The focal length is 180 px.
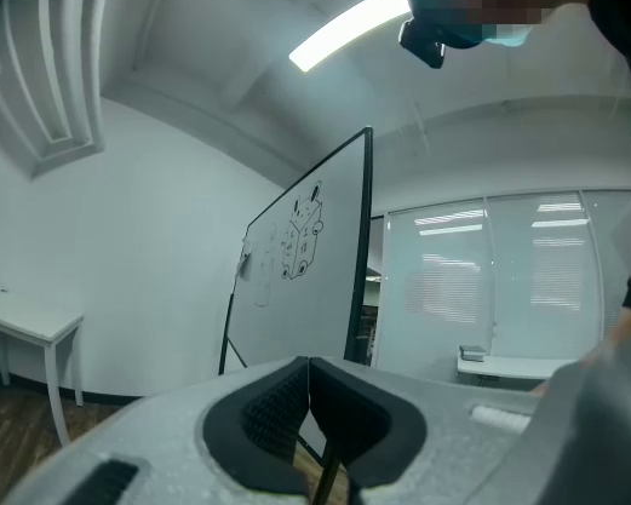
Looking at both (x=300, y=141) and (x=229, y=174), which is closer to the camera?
(x=229, y=174)

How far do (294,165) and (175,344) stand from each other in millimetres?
2650

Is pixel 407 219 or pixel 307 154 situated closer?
pixel 407 219

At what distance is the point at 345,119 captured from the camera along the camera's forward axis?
2.098 meters

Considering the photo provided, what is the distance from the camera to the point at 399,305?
176.0 centimetres

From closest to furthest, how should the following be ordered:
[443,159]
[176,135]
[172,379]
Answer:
[172,379], [176,135], [443,159]

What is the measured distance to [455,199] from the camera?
1.669m

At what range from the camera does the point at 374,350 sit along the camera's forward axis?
1.742 metres

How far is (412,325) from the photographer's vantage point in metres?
1.610

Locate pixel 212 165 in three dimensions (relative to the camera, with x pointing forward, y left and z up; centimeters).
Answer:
(159.1, 100.4, 88.3)

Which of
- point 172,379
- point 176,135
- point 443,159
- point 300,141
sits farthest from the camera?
point 300,141

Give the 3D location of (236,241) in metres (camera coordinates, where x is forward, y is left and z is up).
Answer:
(1.708, 0.769, 0.115)

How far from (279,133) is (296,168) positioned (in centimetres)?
55.9

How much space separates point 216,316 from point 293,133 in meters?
2.600

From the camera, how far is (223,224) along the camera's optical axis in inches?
63.84

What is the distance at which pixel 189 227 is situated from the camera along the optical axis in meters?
1.386

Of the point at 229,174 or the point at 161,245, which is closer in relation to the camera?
the point at 161,245

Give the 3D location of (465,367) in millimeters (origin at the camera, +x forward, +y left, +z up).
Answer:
(863, -986, -719)

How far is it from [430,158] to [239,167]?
89.86 inches

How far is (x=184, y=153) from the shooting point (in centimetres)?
138.1

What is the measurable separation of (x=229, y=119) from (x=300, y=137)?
3.462 feet

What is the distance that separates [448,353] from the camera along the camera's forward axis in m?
1.308

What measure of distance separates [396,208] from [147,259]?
8.344 ft
